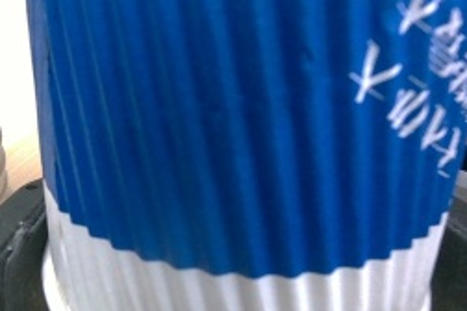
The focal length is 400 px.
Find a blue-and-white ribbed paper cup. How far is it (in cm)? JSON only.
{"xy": [258, 73], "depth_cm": 4.3}
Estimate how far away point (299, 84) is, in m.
0.043
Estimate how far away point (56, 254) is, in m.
0.067
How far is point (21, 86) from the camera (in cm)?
32.0
